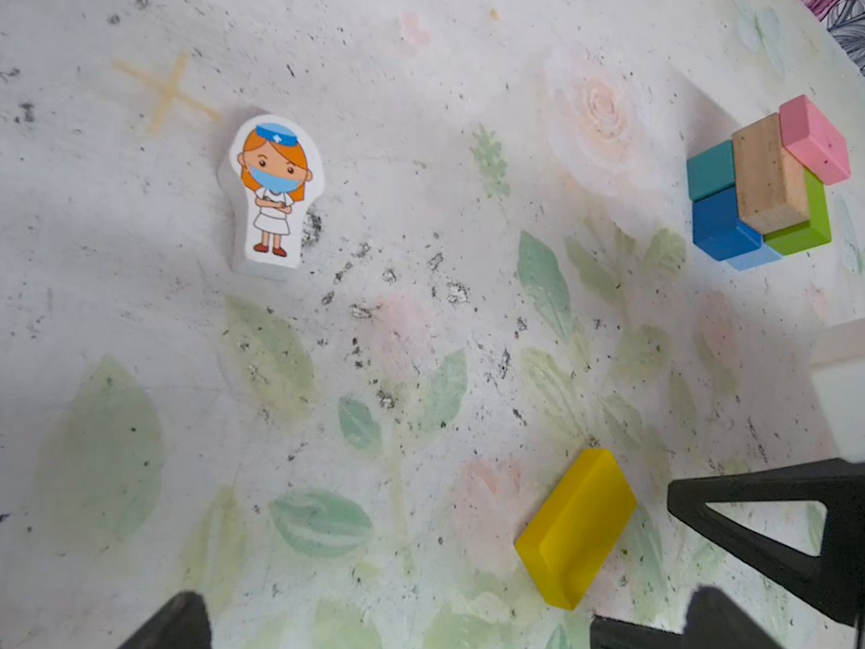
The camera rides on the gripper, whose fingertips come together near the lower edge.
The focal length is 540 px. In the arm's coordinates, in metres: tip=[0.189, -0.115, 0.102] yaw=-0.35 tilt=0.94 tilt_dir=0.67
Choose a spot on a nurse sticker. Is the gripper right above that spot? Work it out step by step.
Nurse sticker: pixel (273, 179)
Going straight down, the gripper lands at: (268, 569)
Error right in the image ≈ -0.014 m
Error up in the image ≈ 0.113 m
Image right, in the arm's axes = (cos(yaw), sin(yaw)) = (cos(-0.35), sin(-0.35)) = (0.939, -0.343)
Image up, in the arm's axes = (-sin(yaw), cos(yaw)) = (0.343, 0.939)
Move = error right × image right + error up × image up = -0.014 × (0.939, -0.343) + 0.113 × (0.343, 0.939) = (0.026, 0.111) m
New position = tip + move = (0.189, -0.115) + (0.026, 0.111) = (0.215, -0.004) m
Length of the move = √(0.026² + 0.111²) = 0.114 m
Lined up (within 0.02 m)? 0.114 ≥ 0.02, so no
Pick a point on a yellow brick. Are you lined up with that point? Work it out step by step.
Yellow brick: pixel (564, 546)
Going straight down, the gripper lands at: (268, 569)
Error right in the image ≈ 0.116 m
Error up in the image ≈ 0.000 m
Image right, in the arm's axes = (cos(yaw), sin(yaw)) = (cos(-0.35), sin(-0.35)) = (0.939, -0.343)
Image up, in the arm's axes = (-sin(yaw), cos(yaw)) = (0.343, 0.939)
Move = error right × image right + error up × image up = 0.116 × (0.939, -0.343) + 0.000 × (0.343, 0.939) = (0.109, -0.040) m
New position = tip + move = (0.189, -0.115) + (0.109, -0.040) = (0.298, -0.155) m
Length of the move = √(0.109² + (-0.040)²) = 0.116 m
Lined up (within 0.02 m)? 0.116 ≥ 0.02, so no
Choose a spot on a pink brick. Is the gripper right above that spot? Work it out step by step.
Pink brick: pixel (812, 139)
Going straight down, the gripper lands at: (268, 569)
Error right in the image ≈ 0.277 m
Error up in the image ≈ 0.203 m
Image right, in the arm's axes = (cos(yaw), sin(yaw)) = (cos(-0.35), sin(-0.35)) = (0.939, -0.343)
Image up, in the arm's axes = (-sin(yaw), cos(yaw)) = (0.343, 0.939)
Move = error right × image right + error up × image up = 0.277 × (0.939, -0.343) + 0.203 × (0.343, 0.939) = (0.330, 0.096) m
New position = tip + move = (0.189, -0.115) + (0.330, 0.096) = (0.519, -0.019) m
Length of the move = √(0.330² + 0.096²) = 0.344 m
Lined up (within 0.02 m)? 0.344 ≥ 0.02, so no
